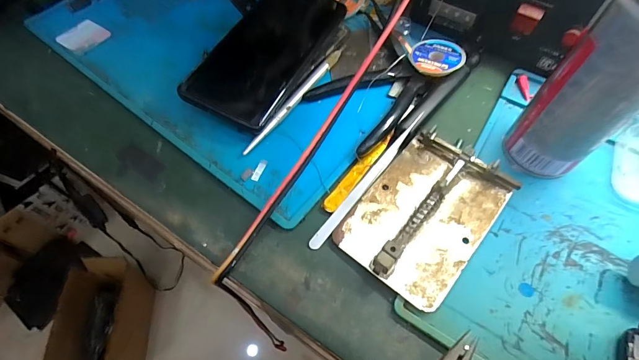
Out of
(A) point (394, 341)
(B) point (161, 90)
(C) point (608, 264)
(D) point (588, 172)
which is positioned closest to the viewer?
(A) point (394, 341)

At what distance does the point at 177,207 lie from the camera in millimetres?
243

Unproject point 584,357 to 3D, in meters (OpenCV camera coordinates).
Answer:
(0.152, 0.101, 0.199)

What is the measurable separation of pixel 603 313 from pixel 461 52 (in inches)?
8.38

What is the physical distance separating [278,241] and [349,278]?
54mm

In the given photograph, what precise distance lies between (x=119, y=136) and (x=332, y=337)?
21.5 centimetres

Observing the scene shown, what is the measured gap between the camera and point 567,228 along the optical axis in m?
0.239

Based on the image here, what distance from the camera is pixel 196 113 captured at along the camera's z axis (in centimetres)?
28.3

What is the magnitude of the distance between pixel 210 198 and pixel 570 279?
246 mm

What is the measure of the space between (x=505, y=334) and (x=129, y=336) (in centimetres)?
80.1

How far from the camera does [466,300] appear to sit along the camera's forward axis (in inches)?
8.39

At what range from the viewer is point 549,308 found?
213 mm

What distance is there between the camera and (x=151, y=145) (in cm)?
26.9

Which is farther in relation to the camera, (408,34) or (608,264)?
(408,34)

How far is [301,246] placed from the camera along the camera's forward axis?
23.4 cm

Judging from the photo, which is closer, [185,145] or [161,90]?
[185,145]

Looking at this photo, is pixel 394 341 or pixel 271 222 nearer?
pixel 394 341

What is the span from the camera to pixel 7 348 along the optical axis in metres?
0.851

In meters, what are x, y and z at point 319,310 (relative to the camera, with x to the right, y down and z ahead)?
(0.000, 0.080, 0.213)

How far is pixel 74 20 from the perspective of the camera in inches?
13.62

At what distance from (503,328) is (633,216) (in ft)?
0.427

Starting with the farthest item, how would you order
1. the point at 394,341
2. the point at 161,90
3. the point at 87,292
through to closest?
the point at 87,292 → the point at 161,90 → the point at 394,341

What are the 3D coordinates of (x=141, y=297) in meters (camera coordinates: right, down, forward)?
(-0.398, 0.262, 0.774)
